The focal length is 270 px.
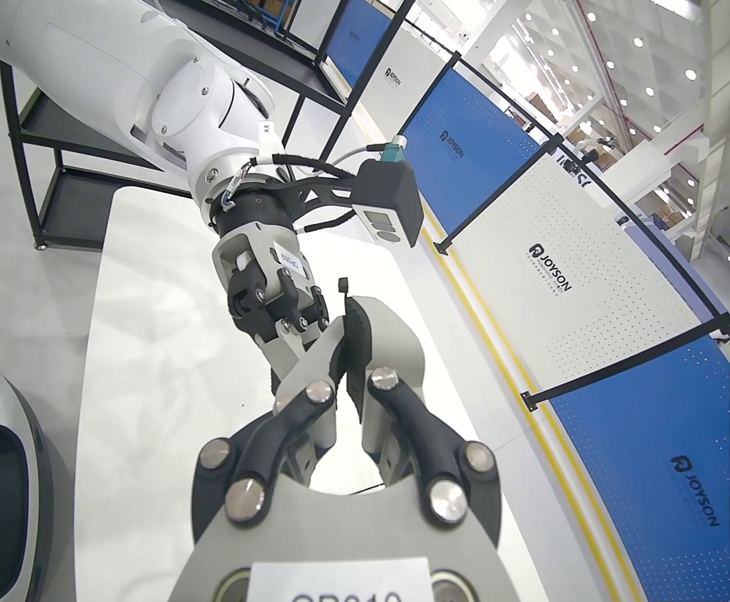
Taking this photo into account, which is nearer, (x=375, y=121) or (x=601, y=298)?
(x=601, y=298)

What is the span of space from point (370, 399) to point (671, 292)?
1677 mm

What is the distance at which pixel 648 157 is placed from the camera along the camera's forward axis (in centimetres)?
280.0

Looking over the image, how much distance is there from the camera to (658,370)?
3.791 ft

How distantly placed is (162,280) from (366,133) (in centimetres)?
197.3

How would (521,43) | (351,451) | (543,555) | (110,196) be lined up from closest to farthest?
(351,451)
(110,196)
(543,555)
(521,43)

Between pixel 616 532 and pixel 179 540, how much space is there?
2.124 meters

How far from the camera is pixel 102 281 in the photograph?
0.975 ft

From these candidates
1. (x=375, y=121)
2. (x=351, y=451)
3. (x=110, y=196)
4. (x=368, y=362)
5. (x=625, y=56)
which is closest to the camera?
(x=368, y=362)

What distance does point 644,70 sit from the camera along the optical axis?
2.692 metres

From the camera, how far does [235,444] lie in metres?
0.070

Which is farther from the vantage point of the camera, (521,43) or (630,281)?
(521,43)

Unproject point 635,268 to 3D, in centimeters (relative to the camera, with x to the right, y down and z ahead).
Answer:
(121.2, -7.3, 118.5)

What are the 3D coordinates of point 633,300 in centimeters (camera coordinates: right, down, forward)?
(121.5, 7.0, 119.8)

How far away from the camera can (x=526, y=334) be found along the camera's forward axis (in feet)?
4.927

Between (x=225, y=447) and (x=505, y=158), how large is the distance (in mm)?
1788

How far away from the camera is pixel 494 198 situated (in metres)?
1.523

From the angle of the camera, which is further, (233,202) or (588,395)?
(588,395)

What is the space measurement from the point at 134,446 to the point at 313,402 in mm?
289

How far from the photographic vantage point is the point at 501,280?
155.2 centimetres

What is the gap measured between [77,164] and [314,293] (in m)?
1.065

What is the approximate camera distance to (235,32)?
64.1cm

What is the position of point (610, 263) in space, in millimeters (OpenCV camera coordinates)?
(1135, -97, 1239)
